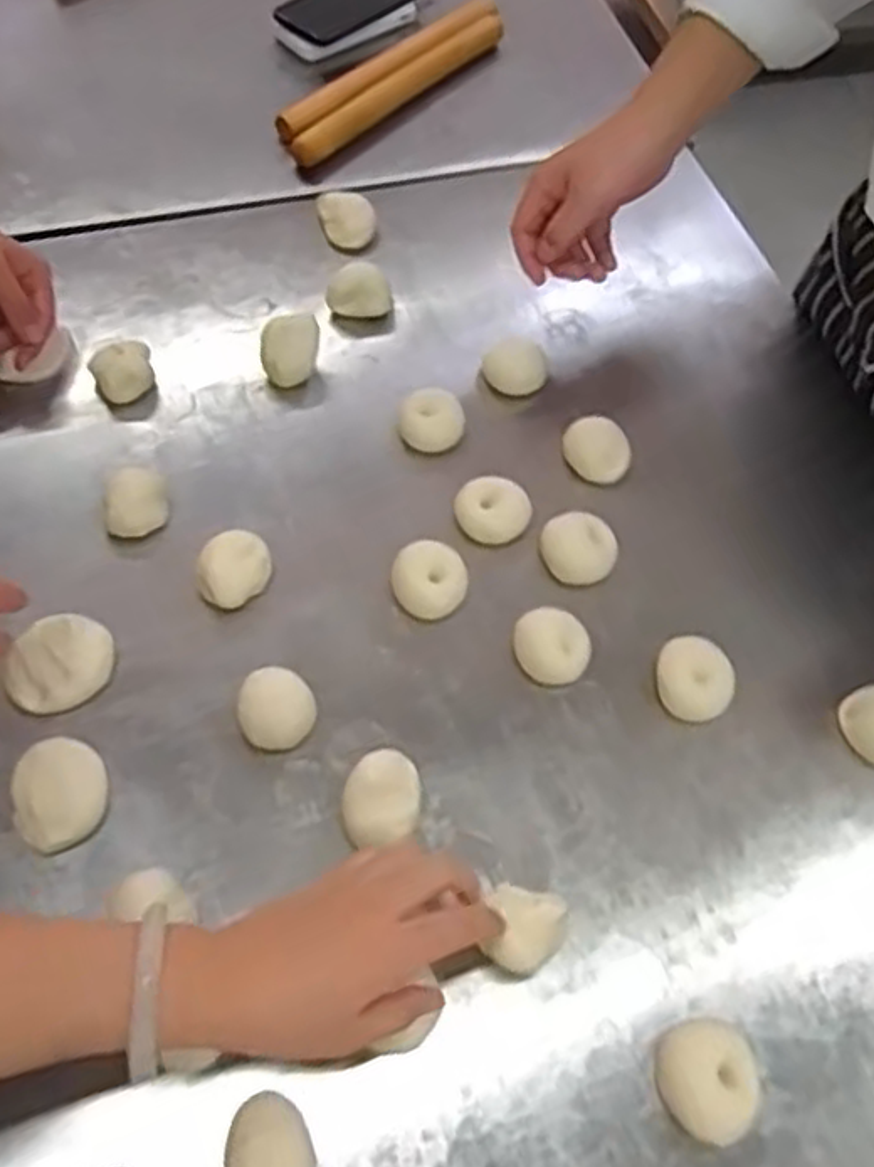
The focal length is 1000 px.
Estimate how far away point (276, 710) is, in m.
0.60
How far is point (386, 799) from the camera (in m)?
0.57
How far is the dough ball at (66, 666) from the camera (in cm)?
62.0
